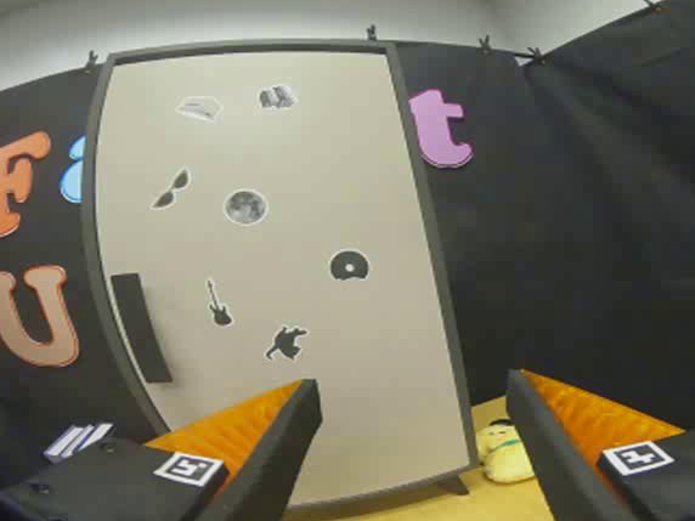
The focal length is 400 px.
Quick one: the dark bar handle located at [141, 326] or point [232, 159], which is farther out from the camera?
Point [232, 159].
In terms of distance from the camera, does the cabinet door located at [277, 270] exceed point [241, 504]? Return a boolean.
True
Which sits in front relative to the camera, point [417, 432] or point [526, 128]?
Point [417, 432].
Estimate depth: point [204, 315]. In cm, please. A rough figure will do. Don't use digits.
Forty centimetres.
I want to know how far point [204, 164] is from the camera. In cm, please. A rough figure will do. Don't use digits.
Forty centimetres.
